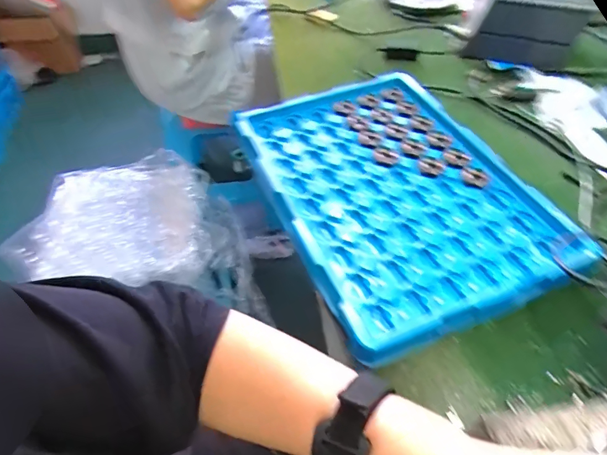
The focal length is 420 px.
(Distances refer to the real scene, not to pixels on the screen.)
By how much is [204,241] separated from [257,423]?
0.57 m

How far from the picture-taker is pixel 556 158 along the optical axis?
1.797 feet

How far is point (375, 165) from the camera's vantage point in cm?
52.7

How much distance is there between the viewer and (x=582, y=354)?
1.245 feet

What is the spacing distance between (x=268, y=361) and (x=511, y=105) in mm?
546

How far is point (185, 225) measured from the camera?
0.83m

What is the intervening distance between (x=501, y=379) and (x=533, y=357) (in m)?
0.04

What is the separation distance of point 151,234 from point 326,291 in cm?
53.5

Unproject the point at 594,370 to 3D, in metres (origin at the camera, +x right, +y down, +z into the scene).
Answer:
(0.253, 0.125, 0.369)

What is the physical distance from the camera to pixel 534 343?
15.28 inches

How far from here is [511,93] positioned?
641 mm

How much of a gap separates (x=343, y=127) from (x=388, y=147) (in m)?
0.07

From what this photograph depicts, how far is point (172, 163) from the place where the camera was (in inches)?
37.02

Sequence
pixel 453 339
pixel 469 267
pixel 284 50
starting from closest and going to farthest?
pixel 453 339
pixel 469 267
pixel 284 50

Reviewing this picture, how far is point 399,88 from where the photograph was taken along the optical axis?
624mm

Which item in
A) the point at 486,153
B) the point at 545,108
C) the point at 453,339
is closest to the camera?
the point at 453,339

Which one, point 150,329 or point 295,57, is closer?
point 150,329

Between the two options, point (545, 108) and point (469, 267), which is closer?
point (469, 267)

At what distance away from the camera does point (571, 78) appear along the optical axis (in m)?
0.67

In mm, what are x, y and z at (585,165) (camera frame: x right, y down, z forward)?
(352, -77, 535)

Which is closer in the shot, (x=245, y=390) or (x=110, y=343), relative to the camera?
(x=110, y=343)

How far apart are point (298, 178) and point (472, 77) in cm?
34.3

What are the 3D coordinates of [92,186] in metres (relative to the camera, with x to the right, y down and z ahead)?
(-0.473, -0.091, 0.921)
